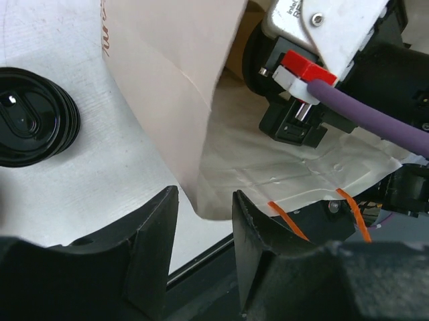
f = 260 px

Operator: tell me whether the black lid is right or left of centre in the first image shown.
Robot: left
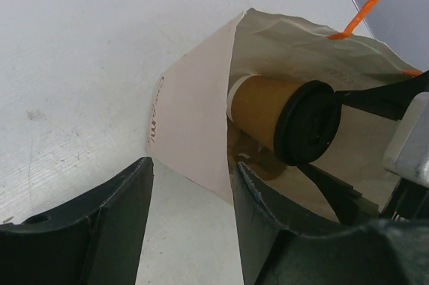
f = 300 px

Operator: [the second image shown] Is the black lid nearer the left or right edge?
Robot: right
